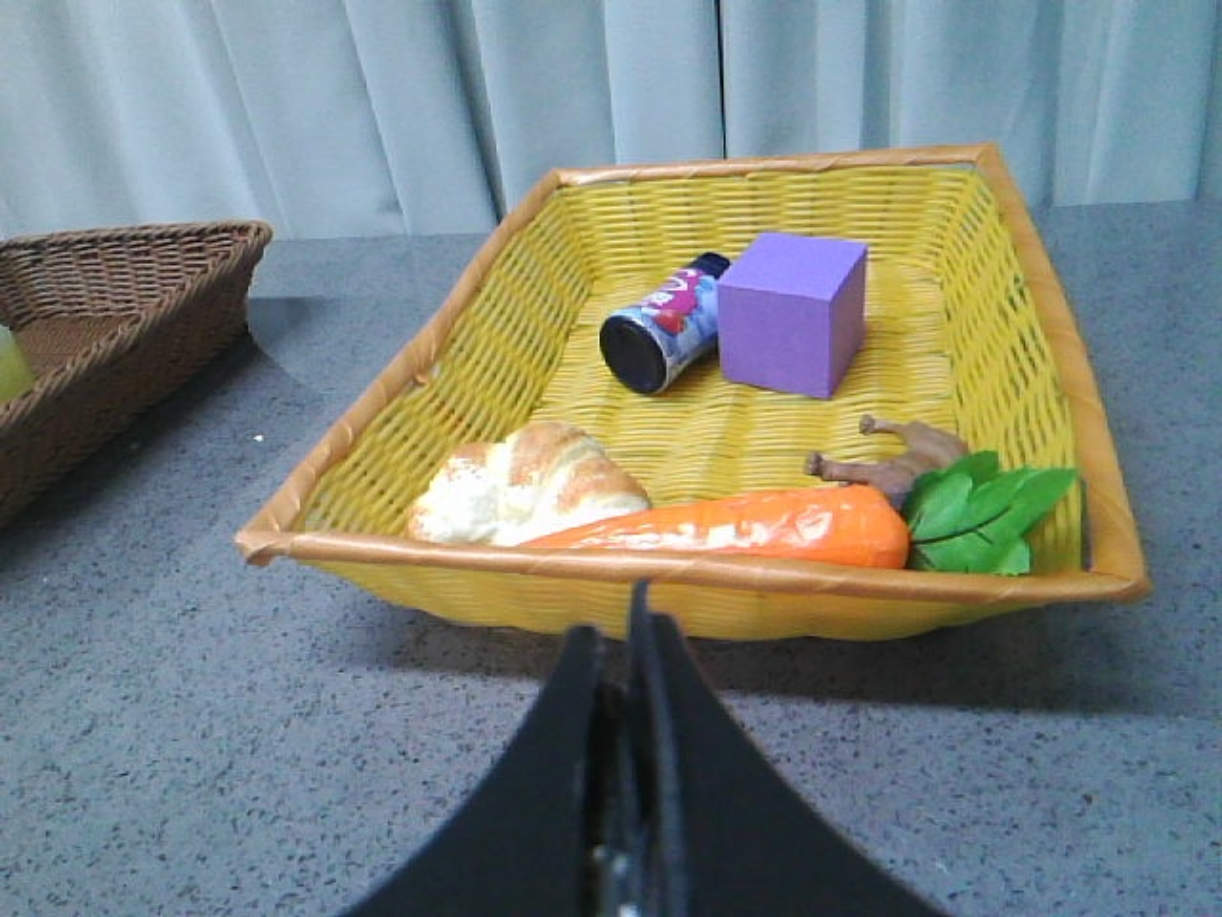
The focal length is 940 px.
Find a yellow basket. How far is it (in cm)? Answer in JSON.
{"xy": [974, 352], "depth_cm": 45.7}
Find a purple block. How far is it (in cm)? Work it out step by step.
Pixel: (791, 297)
Opposite edges: (789, 389), (793, 235)
Size in the image = √((793 − 789)² + (389 − 235)²) = 154 px
Physical size ≈ 8.1 cm
Depth = focal length × physical size / size in the image = 940 × 8.1 / 154 = 49.4 cm
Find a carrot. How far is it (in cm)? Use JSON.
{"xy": [850, 524], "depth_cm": 30.1}
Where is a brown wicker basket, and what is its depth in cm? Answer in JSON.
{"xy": [149, 319], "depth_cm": 51.9}
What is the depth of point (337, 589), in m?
0.404
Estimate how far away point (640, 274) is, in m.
0.620
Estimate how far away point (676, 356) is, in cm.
48.4
